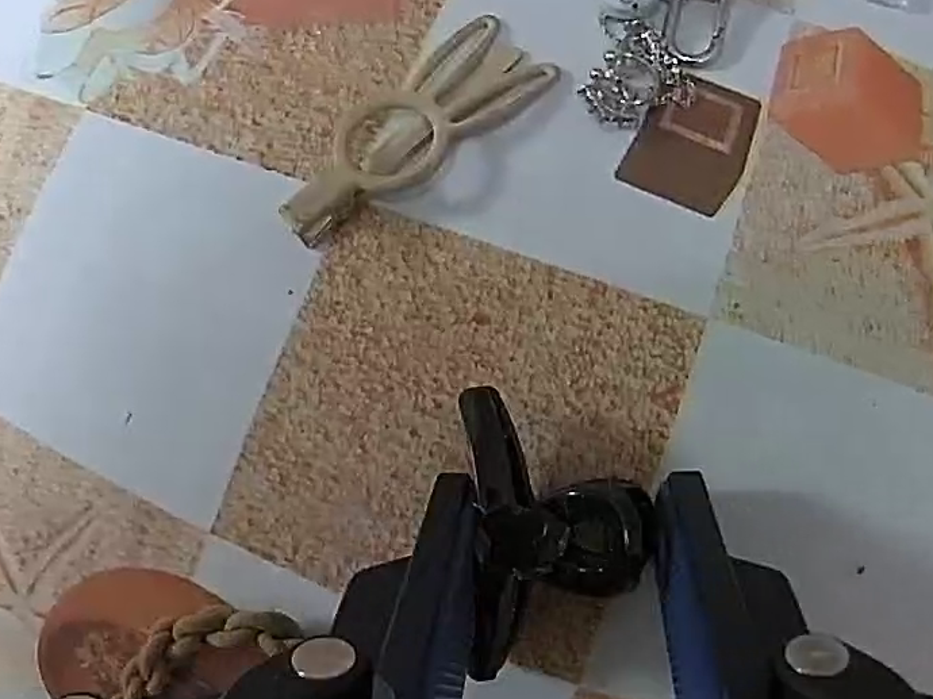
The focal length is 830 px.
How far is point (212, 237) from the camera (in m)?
0.143
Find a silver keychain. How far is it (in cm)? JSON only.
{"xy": [668, 34], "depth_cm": 15.3}
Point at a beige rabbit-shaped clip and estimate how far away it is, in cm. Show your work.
Position in the image: (425, 142)
Edges: (285, 223), (518, 49)
Apparent span = sqrt((518 - 285)^2 + (223 - 49)^2) = 291 px
Actual span: about 5.4 cm
Depth = focal length * actual span / apparent span = 830 * 5.4 / 291 = 15.4 cm
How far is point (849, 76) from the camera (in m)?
0.150
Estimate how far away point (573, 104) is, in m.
0.149
